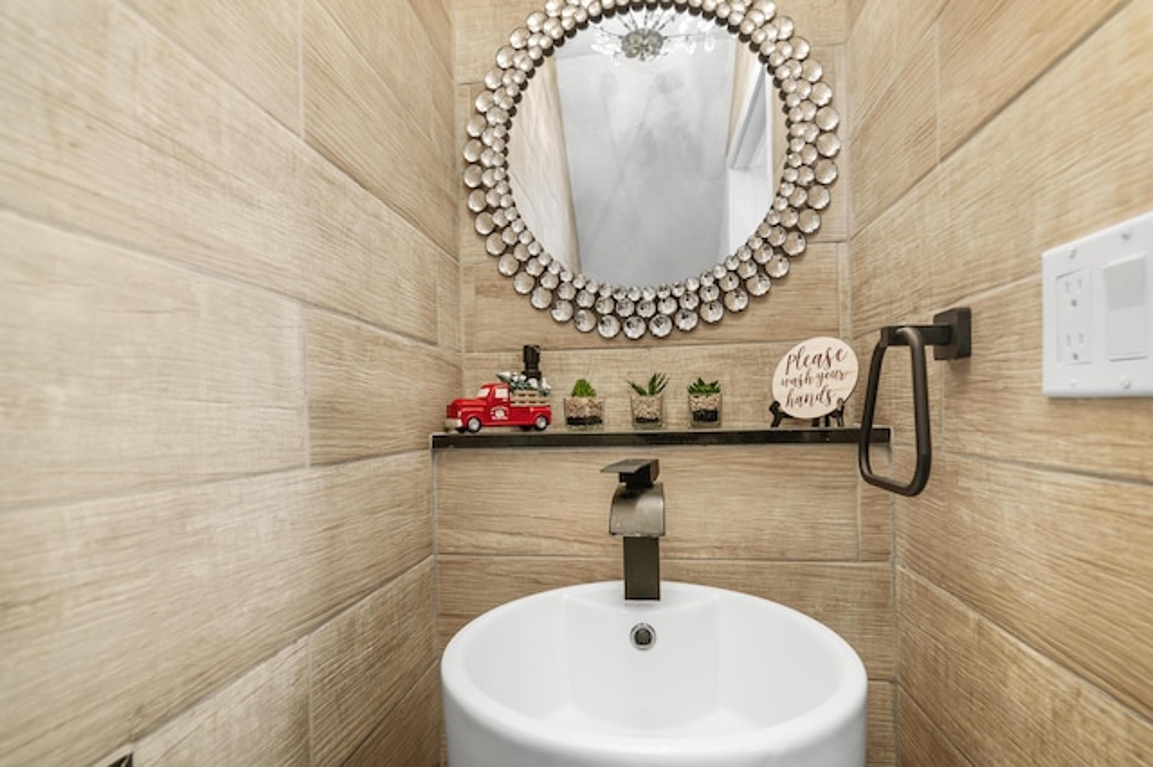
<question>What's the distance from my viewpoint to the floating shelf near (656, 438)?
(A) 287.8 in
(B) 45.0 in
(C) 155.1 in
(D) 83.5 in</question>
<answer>B</answer>
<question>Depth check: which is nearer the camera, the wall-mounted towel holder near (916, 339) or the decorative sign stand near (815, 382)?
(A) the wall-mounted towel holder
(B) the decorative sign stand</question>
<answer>A</answer>
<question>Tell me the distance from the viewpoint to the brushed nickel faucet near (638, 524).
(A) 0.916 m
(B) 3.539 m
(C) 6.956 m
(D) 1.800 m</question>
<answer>A</answer>
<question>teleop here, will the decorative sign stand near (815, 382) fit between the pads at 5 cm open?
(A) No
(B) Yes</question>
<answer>A</answer>
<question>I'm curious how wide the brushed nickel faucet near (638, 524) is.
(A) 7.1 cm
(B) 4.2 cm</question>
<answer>A</answer>
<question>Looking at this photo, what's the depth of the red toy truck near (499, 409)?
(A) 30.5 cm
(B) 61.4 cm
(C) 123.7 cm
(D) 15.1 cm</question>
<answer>C</answer>
